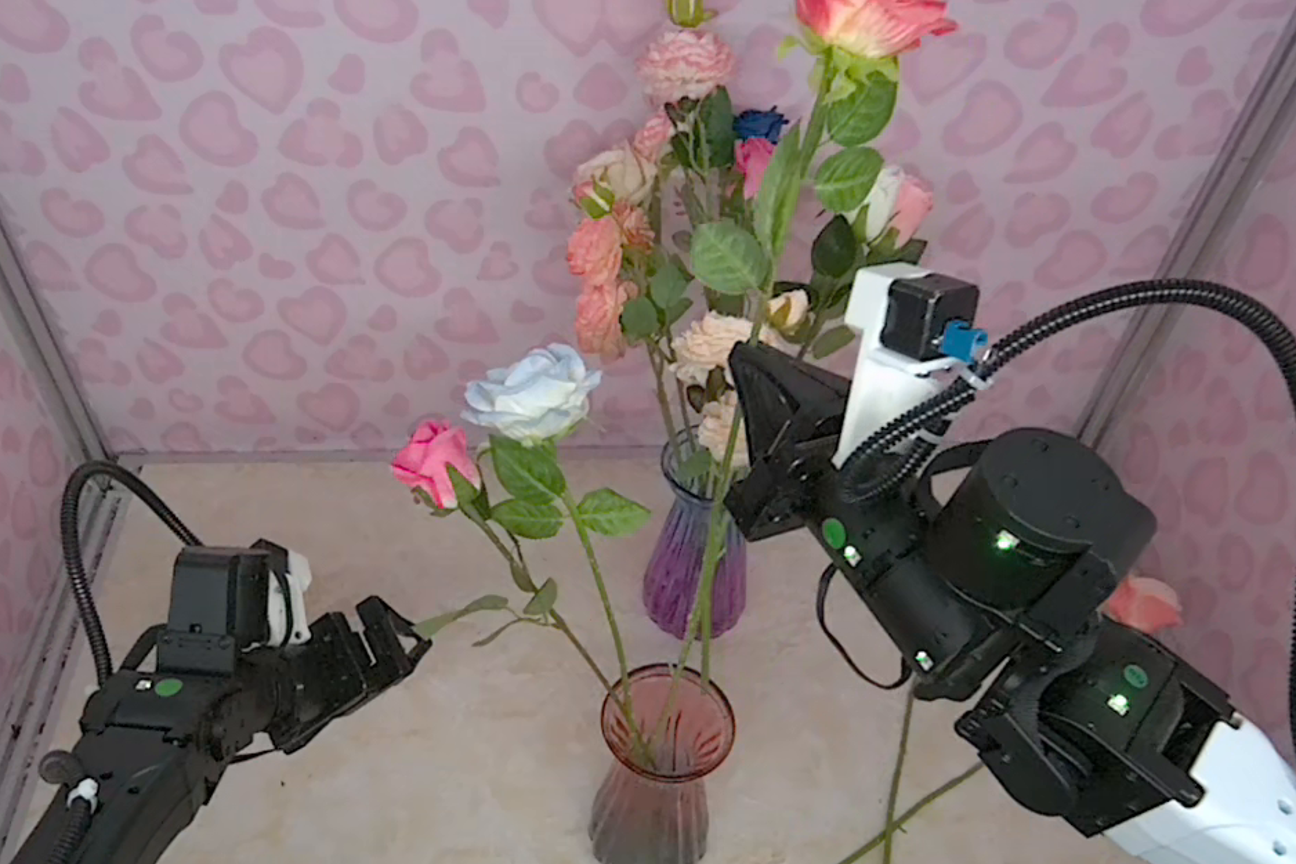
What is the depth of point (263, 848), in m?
0.931
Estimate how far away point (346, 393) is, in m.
1.205
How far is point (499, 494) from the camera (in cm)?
68.8
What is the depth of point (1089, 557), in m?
0.389
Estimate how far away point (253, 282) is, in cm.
109.0
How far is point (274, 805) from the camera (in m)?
0.951
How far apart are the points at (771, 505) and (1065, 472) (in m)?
0.133
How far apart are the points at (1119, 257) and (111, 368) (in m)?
1.097
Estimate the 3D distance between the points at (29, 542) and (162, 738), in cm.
69.5
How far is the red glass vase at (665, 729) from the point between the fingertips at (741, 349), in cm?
35.5
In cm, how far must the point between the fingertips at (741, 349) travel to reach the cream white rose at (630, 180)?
35.1
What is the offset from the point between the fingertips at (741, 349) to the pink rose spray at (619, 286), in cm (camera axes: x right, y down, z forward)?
-4.5, -10.2, 27.4
